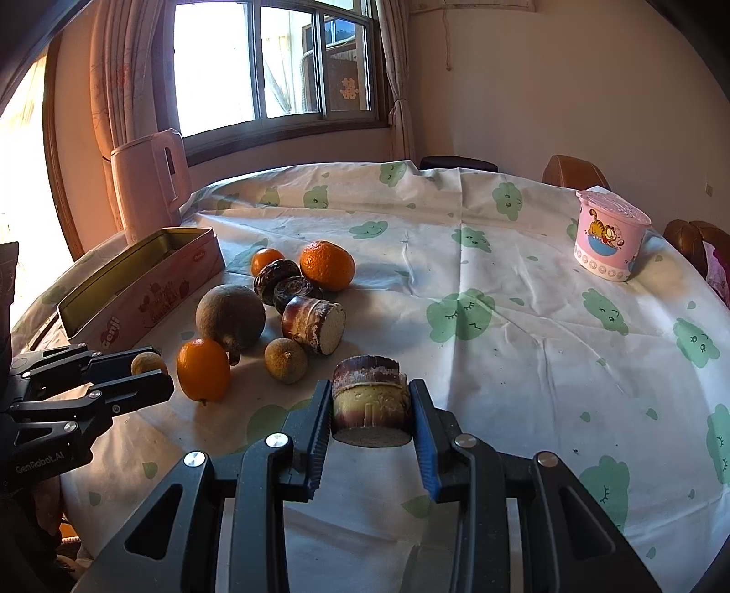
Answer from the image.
Q1. Does the small brown fruit at (285, 359) have a width smaller than 0.51 inches?
[A] No
[B] Yes
A1. [A]

Q2. Within the camera frame, is the small brown fruit at (285, 359) situated up or down from the pink kettle?
[A] down
[B] up
A2. [A]

Q3. Left or right: which way does the pink kettle travel to reach the small brown fruit at (285, 359) in this shot?
[A] right
[B] left
A3. [A]

Q4. Against the pink kettle, is the small brown fruit at (285, 359) farther from or nearer to the camera? Choose farther or closer.
[A] closer
[B] farther
A4. [A]

